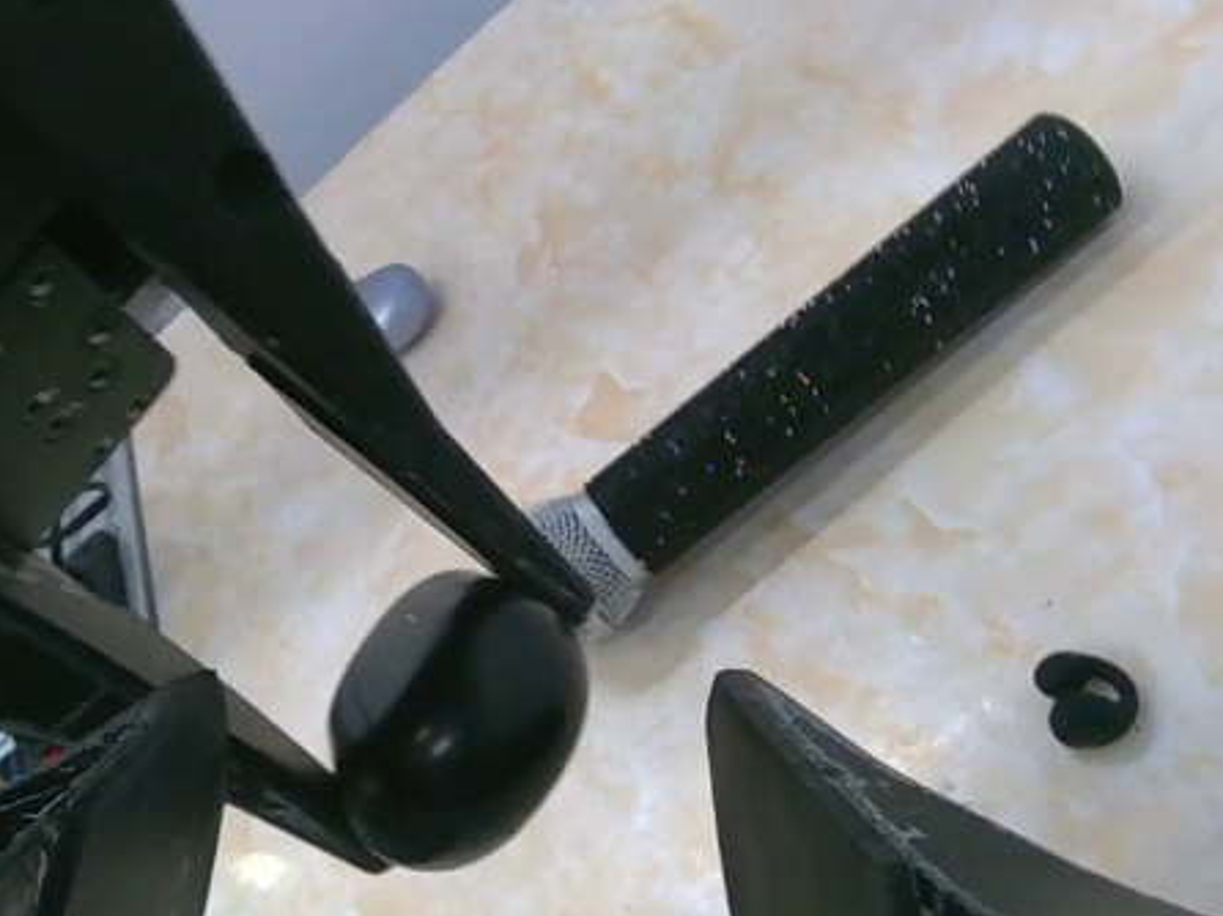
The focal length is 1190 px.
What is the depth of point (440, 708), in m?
0.144
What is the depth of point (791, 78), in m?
0.498
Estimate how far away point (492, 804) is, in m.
0.142
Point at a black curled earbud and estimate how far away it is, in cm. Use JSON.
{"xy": [1092, 717], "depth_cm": 29.4}
